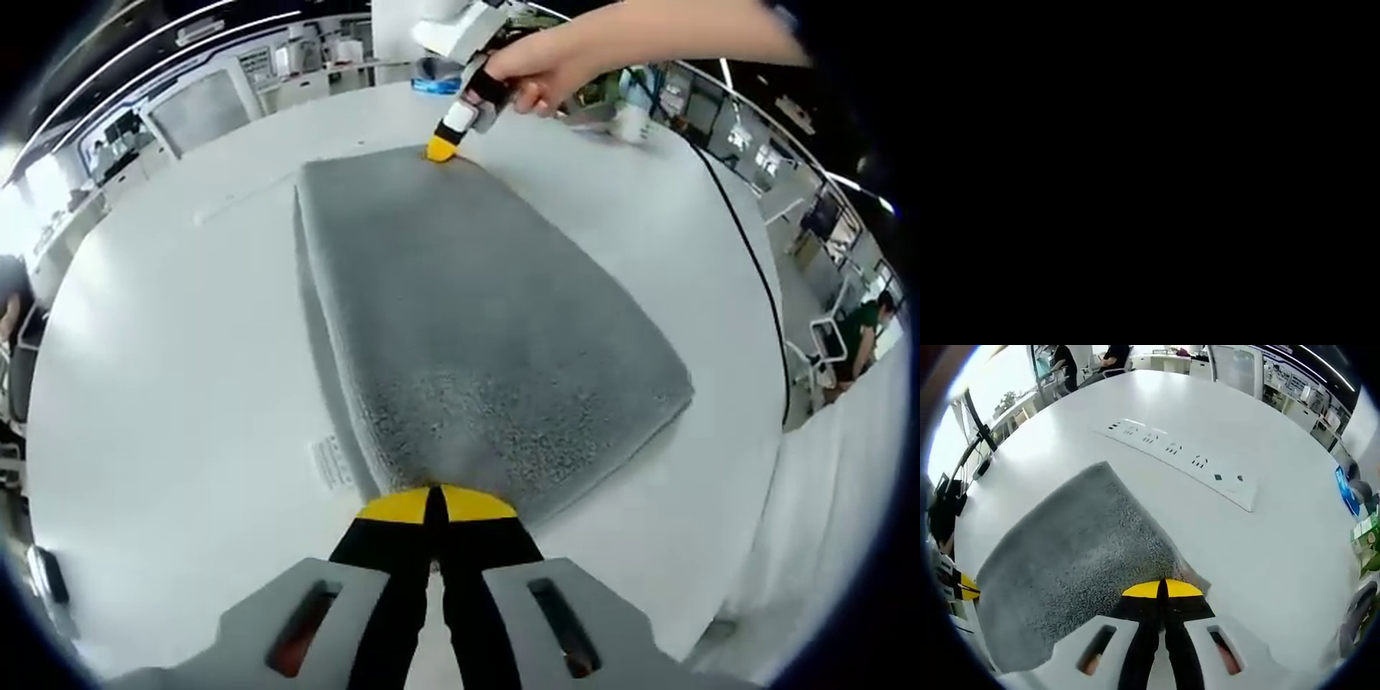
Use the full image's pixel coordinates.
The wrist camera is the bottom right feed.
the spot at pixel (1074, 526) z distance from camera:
13 centimetres
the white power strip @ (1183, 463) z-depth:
19 centimetres
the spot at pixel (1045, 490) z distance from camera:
17 centimetres
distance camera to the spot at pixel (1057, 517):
14 centimetres
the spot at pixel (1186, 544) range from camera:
14 centimetres
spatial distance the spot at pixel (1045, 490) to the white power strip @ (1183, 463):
20 centimetres
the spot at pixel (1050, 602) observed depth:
10 centimetres
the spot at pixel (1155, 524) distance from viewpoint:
14 centimetres
